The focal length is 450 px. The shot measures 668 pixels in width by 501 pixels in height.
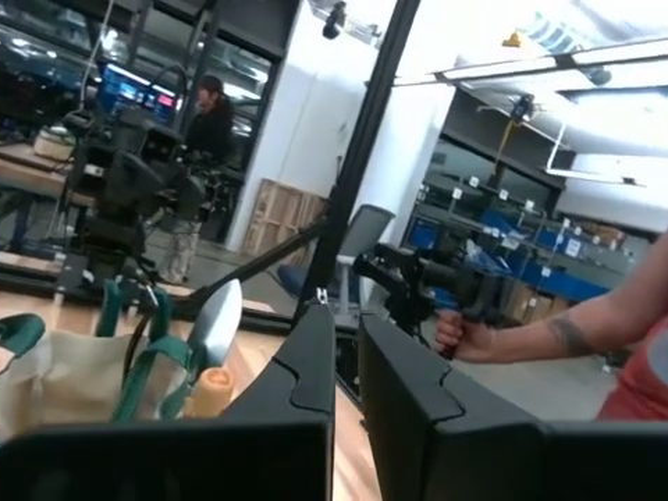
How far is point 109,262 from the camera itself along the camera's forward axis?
71.7 centimetres

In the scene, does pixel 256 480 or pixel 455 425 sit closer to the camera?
pixel 256 480

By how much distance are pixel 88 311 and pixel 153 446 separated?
74.9 centimetres

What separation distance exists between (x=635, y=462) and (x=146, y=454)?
41 mm

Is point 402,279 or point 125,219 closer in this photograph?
point 125,219

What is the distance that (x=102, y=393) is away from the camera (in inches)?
11.21

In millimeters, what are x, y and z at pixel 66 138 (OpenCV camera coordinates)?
(-1301, -544, 2127)

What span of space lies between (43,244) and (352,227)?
1982mm

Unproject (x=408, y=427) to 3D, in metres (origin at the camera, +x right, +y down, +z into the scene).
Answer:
(0.011, 0.027, 0.068)

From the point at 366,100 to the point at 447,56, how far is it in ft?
10.35

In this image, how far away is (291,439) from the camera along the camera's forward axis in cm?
3.6

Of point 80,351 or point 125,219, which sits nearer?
point 80,351

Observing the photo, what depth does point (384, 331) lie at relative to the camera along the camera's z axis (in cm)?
9.1

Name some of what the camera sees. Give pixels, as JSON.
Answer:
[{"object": "blade", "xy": [213, 323]}]

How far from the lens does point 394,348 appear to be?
0.09m

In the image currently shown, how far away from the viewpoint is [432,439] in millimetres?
61

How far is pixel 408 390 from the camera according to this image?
6.9cm

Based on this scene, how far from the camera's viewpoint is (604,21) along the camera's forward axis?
3.12 metres
